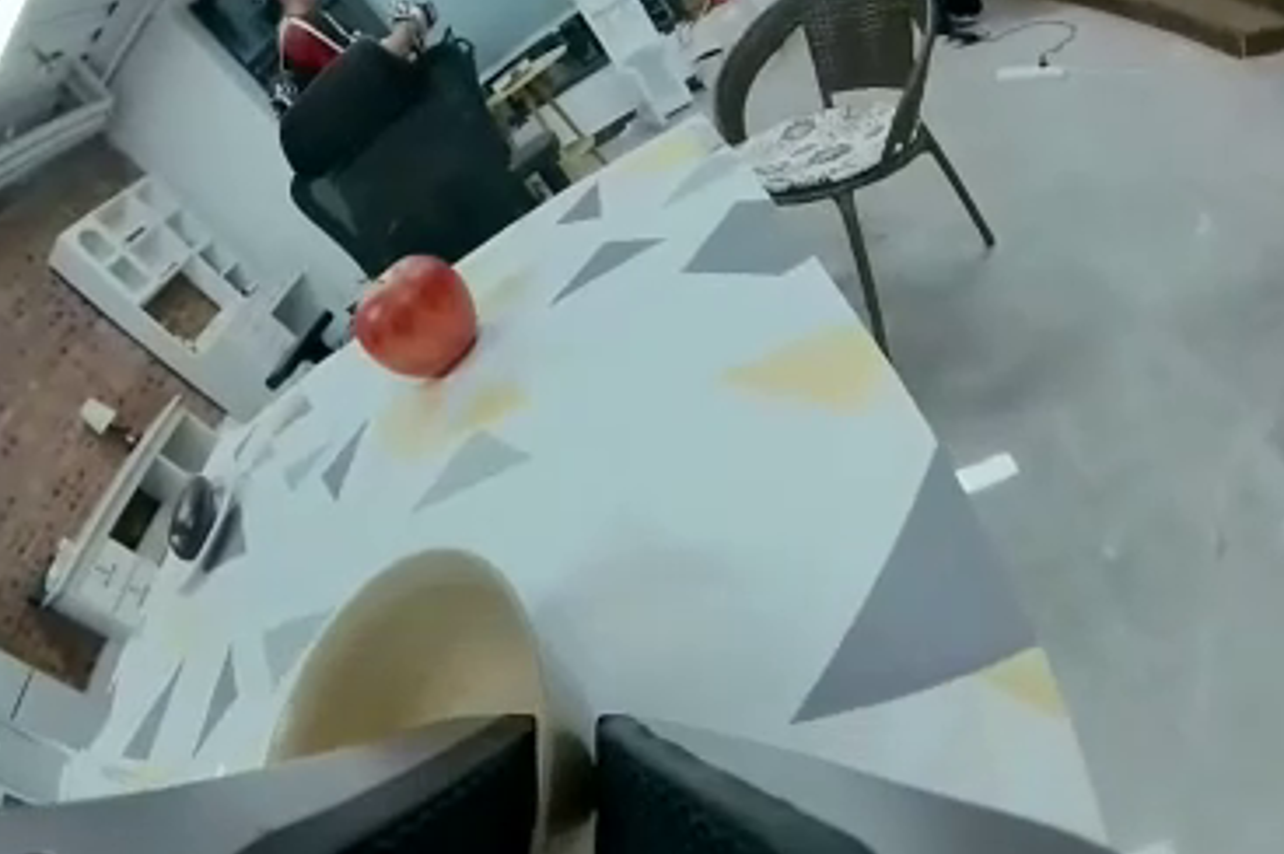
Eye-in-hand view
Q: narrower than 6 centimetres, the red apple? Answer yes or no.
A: No.
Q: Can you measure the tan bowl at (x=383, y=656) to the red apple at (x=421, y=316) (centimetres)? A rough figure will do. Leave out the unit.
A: 22
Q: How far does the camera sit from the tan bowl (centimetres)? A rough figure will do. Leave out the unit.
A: 15
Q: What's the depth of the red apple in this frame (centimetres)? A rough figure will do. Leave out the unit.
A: 31
